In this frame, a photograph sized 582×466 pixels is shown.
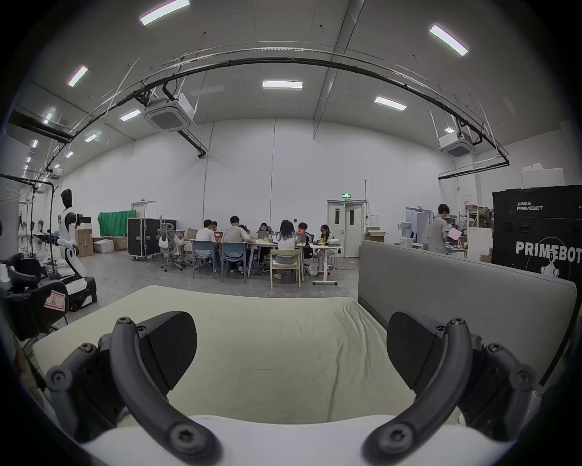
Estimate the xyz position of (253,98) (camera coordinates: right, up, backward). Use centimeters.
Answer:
(-127.4, 464.3, -468.1)

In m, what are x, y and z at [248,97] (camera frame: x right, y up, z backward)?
(-1.446, 4.658, -4.619)

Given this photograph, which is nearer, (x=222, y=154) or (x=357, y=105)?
(x=357, y=105)

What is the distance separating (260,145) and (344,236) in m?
4.772

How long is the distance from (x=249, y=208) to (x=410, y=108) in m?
7.281

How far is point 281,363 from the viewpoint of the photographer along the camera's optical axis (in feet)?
2.086

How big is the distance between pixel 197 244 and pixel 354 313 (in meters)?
3.220

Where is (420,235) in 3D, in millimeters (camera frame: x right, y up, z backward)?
(6540, -108, -7102)

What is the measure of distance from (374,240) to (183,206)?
7350mm

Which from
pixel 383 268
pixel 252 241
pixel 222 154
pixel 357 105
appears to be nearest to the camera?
pixel 383 268

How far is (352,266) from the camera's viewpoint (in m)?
5.001

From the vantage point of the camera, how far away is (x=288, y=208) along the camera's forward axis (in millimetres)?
6168

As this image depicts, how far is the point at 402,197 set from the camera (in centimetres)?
653.9

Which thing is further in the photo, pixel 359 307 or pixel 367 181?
pixel 367 181

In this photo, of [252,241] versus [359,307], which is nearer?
[359,307]

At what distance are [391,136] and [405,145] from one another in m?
0.878

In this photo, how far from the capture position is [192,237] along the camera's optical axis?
13.589 feet

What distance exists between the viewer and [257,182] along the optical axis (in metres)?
6.046

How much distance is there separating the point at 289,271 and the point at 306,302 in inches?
113.75

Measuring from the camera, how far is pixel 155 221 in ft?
14.846

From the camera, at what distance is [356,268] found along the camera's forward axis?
4753 mm

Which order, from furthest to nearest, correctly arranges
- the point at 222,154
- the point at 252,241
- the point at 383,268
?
1. the point at 222,154
2. the point at 252,241
3. the point at 383,268

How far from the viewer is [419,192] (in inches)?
260.52
